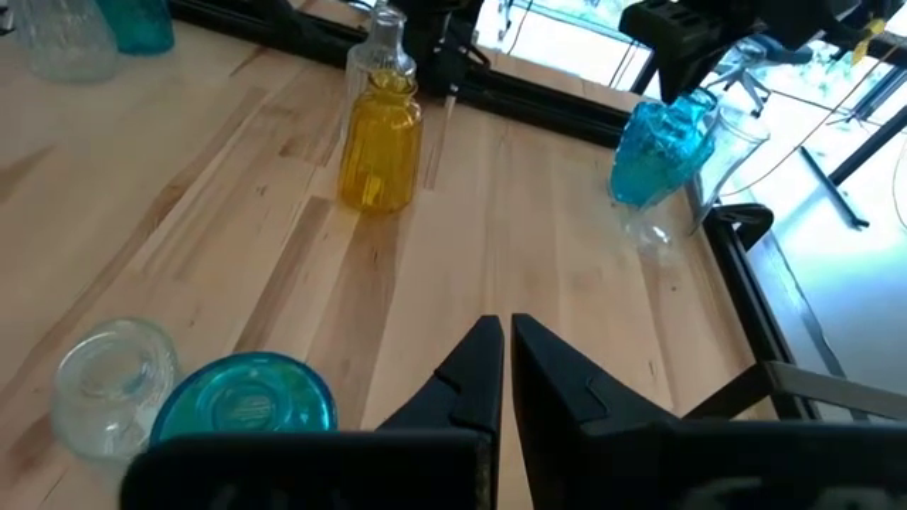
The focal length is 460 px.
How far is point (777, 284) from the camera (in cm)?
196.1
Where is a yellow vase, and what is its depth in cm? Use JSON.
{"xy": [379, 165], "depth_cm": 36.2}
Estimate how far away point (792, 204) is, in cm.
249.2
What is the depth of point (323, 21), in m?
0.56
